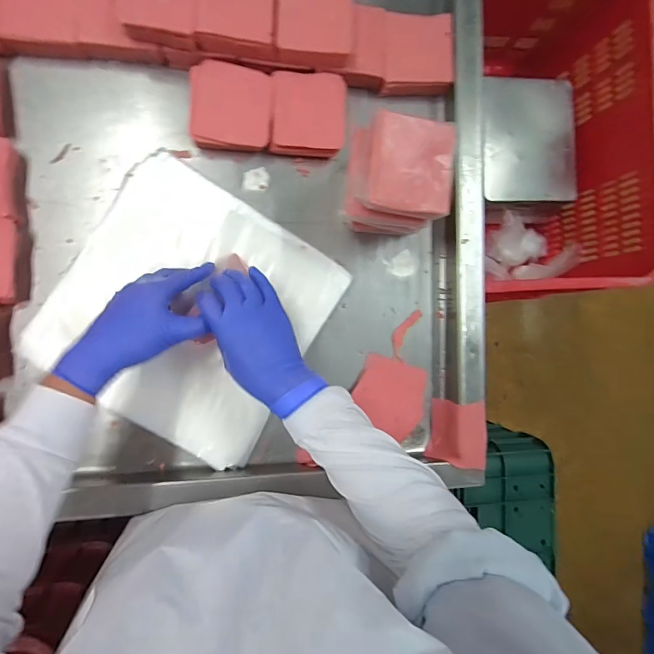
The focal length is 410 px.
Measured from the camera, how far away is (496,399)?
179.3 centimetres

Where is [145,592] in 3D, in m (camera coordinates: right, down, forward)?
(-0.107, 0.156, 0.240)

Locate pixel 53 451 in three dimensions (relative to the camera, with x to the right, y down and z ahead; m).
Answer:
(-0.218, 0.099, 0.325)

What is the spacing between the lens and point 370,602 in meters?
0.23

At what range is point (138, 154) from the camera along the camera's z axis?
526 mm

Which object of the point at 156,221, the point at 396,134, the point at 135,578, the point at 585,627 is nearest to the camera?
the point at 135,578

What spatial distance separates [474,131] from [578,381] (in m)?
1.45

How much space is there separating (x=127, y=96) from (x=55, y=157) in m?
0.12

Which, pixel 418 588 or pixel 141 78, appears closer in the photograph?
pixel 418 588

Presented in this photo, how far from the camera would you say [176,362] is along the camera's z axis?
496 millimetres

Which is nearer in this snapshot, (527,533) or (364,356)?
(364,356)

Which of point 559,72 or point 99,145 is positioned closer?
point 99,145

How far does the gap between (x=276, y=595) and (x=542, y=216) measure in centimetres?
85.4

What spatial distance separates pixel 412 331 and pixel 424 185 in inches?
8.36

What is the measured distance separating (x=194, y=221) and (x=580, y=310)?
1.60 meters

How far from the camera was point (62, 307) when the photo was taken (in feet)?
1.58

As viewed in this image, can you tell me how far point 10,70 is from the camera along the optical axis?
49.1cm

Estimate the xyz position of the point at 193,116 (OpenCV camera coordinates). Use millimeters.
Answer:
(-164, -258, 500)

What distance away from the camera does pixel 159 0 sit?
0.46m

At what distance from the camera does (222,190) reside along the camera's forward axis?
52.3cm

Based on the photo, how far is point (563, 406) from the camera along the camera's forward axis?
1.67 m

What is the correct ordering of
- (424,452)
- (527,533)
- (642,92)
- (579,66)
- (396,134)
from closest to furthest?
(396,134) → (424,452) → (642,92) → (579,66) → (527,533)

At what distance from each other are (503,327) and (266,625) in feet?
5.62
